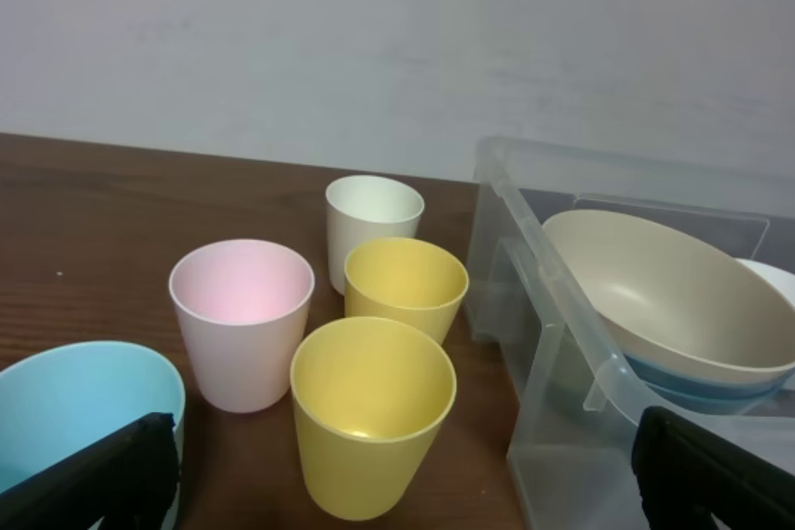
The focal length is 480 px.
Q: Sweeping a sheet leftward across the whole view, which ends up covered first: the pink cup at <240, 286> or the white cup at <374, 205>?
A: The white cup.
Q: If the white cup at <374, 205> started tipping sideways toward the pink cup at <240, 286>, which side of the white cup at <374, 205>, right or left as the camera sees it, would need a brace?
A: Left.
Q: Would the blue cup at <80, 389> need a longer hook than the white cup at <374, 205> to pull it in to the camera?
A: No.
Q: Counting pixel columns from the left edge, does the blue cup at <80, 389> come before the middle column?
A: Yes.
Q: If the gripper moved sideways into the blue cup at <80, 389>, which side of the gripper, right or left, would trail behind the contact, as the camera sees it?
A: Right.
